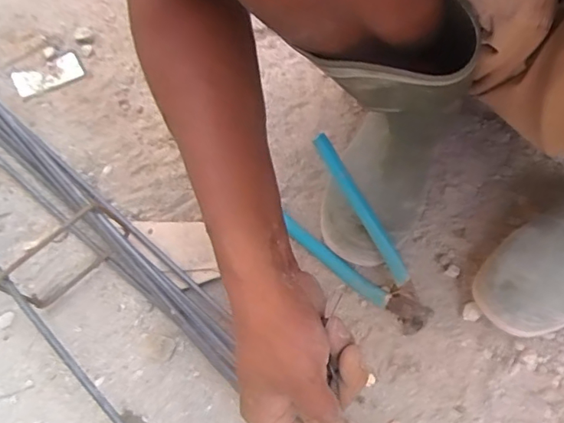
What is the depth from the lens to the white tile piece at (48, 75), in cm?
63.4
